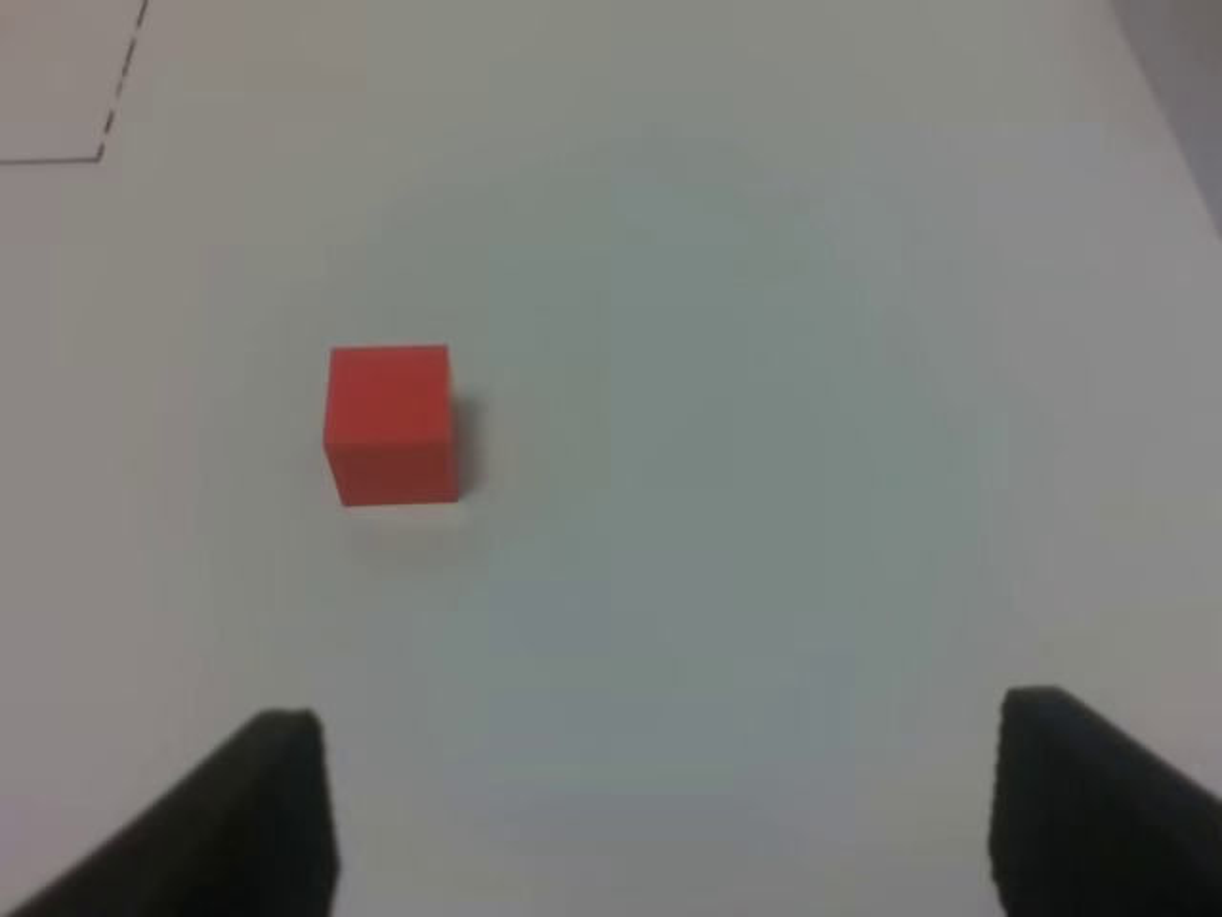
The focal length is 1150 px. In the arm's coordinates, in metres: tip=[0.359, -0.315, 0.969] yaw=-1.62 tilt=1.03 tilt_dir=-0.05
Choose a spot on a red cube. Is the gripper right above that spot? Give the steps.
Red cube: pixel (388, 438)
Spot straight below the gripper: below the image
Error right in the image ~ -0.077 m
Error up in the image ~ 0.185 m
Image right, in the arm's axes = (cos(yaw), sin(yaw)) = (cos(-1.62), sin(-1.62)) = (-0.049, -0.999)
Image up, in the arm's axes = (-sin(yaw), cos(yaw)) = (0.999, -0.049)
Move = error right * image right + error up * image up = -0.077 * (-0.049, -0.999) + 0.185 * (0.999, -0.049) = (0.189, 0.068) m
Target = tip + move = (0.359, -0.315) + (0.189, 0.068) = (0.548, -0.247) m
Length of the move = sqrt(0.189**2 + 0.068**2) = 0.201 m
Lined up (within 0.02 m)? 0.201 >= 0.02, so no
